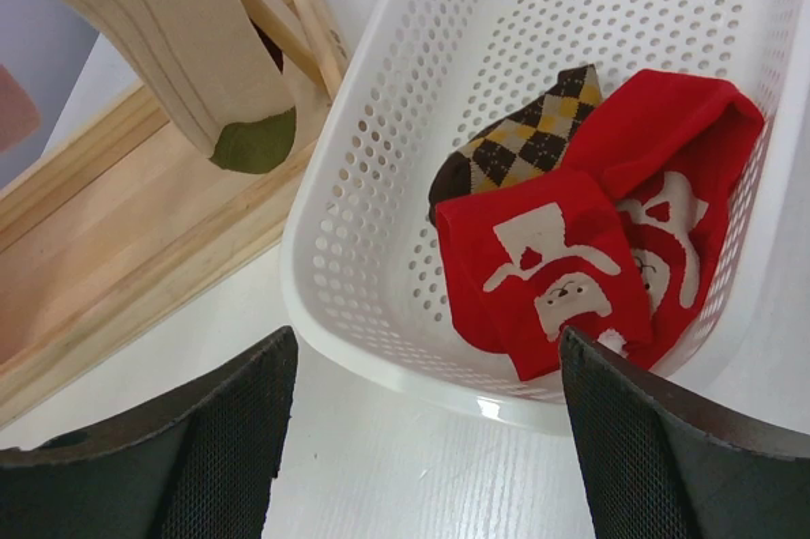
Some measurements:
The lateral correction needed for the red sock near (537, 253) is to the right.
In camera coordinates, the red sock near (537, 253) has a depth of 26.3 cm.
The lateral shift required before the jaws line up with the white basket near (479, 21) is 4.0 cm to the right.
Along the camera's viewing axis, the white basket near (479, 21) is 40.4 cm out.
